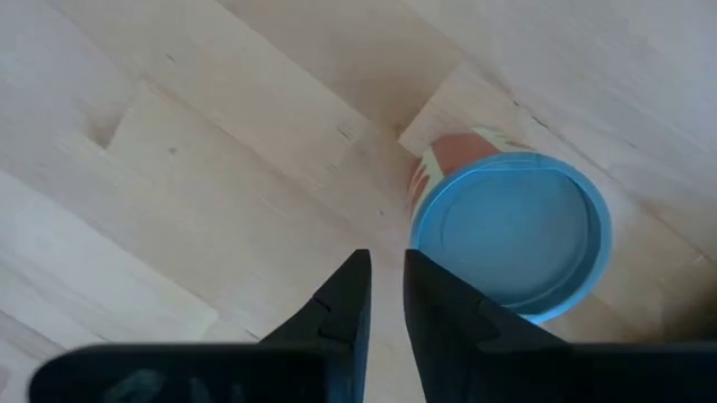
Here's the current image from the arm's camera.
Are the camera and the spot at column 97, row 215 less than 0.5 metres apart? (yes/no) Yes
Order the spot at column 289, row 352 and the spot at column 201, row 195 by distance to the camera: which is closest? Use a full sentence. Out of the spot at column 289, row 352 and the spot at column 201, row 195, closest to the camera is the spot at column 289, row 352.
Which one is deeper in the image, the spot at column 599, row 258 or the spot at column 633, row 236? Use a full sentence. Comparing how far the spot at column 633, row 236 and the spot at column 599, row 258 are from the camera, the farther is the spot at column 633, row 236.
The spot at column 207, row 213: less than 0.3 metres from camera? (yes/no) Yes
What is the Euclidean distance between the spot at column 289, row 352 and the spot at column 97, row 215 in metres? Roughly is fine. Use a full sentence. The direct distance between the spot at column 289, row 352 and the spot at column 97, row 215 works out to 0.22 metres.
